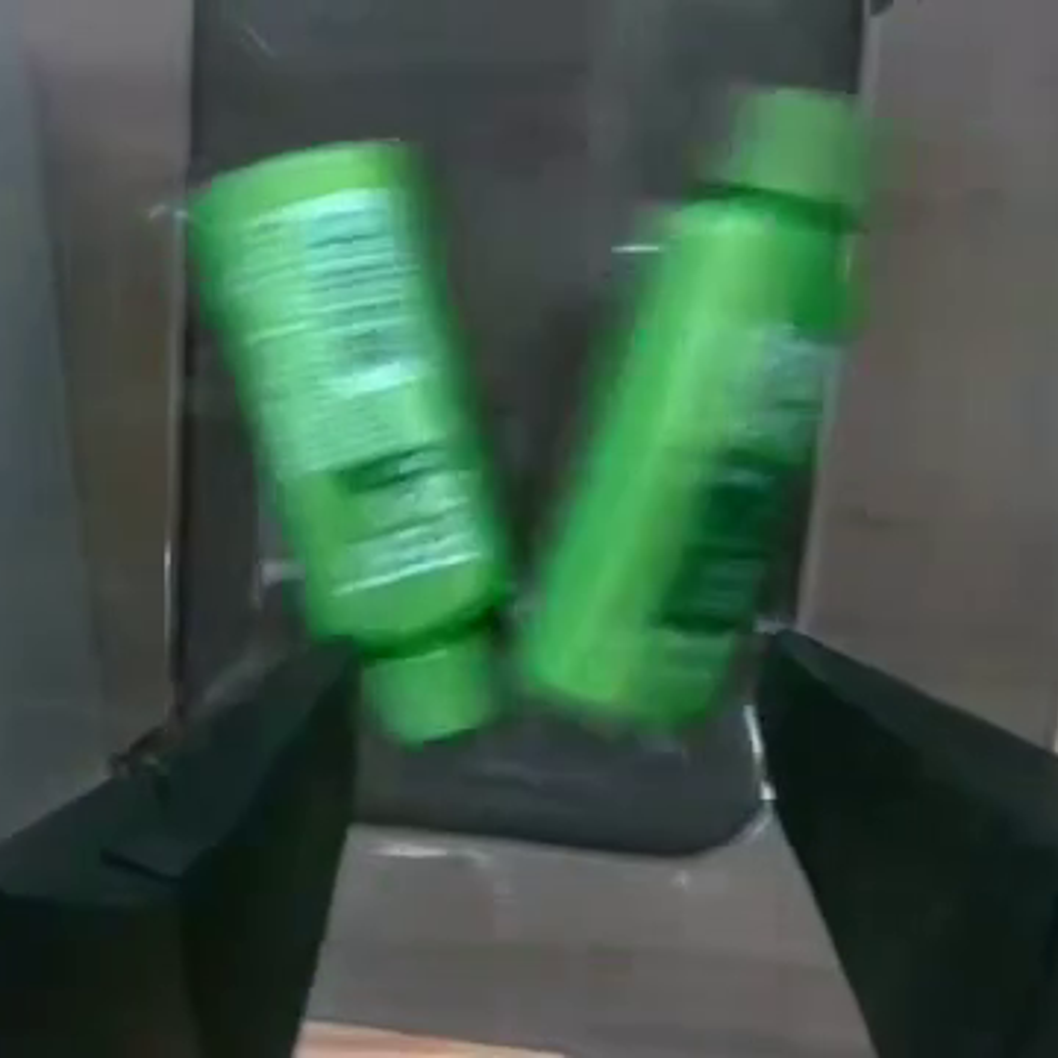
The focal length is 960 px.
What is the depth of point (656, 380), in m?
0.149
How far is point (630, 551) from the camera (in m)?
0.149
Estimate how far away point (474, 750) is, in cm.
19.4
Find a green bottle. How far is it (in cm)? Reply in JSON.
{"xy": [712, 409], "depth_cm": 14.7}
